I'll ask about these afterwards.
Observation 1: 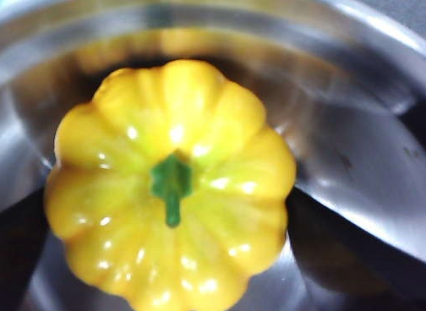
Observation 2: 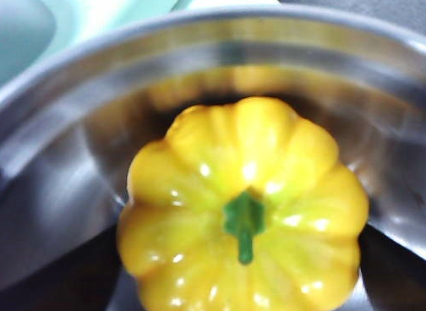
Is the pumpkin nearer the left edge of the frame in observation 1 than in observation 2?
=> Yes
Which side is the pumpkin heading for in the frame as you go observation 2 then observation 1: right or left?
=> Left
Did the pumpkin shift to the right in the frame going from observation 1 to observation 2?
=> Yes
